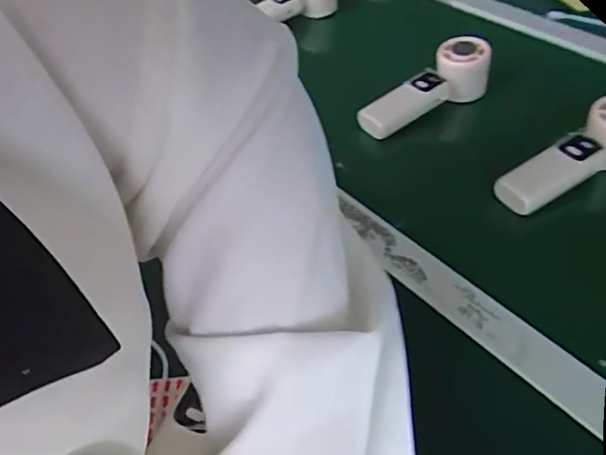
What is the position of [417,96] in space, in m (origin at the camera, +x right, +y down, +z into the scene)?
(0.126, -0.144, 0.578)

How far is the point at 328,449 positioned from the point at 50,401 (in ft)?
0.345

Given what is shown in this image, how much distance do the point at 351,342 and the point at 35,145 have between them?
12.3 centimetres

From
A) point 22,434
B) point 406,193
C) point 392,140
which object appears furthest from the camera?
point 406,193

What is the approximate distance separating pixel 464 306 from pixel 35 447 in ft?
1.151

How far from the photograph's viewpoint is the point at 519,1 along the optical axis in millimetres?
877

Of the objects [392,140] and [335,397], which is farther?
[392,140]

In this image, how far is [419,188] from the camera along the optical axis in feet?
2.239

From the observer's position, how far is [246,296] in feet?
0.660

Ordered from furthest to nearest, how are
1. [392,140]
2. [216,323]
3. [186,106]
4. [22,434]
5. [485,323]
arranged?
[392,140] > [485,323] > [216,323] > [186,106] > [22,434]

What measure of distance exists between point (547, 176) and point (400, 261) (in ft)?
0.535

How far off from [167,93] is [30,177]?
51mm

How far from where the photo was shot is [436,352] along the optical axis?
631mm

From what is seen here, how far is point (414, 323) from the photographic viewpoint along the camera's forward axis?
2.050 feet

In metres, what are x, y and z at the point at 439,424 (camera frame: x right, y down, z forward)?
(0.173, 0.250, 0.665)

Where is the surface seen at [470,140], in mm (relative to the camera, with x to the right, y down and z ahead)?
(207, -108, 650)

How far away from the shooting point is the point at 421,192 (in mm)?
686

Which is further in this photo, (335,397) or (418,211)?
(418,211)

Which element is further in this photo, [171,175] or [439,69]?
[439,69]

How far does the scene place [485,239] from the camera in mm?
701

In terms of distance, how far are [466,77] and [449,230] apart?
0.213 meters

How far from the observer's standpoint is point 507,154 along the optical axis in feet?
2.210

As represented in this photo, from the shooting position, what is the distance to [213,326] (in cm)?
20.3
